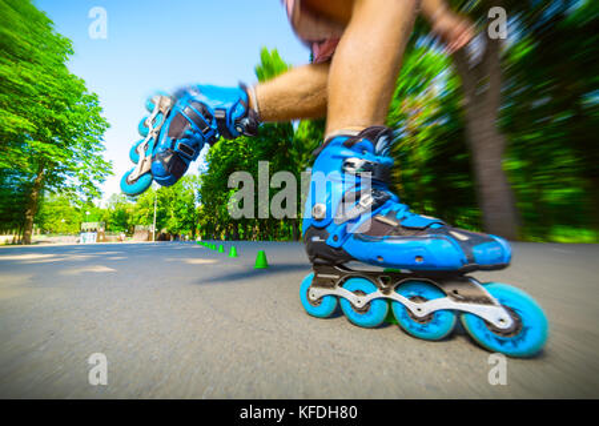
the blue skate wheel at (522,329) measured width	0.082 m
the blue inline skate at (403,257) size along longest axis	0.332 m
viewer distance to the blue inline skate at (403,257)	0.310 m
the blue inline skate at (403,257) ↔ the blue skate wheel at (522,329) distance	0.121 m
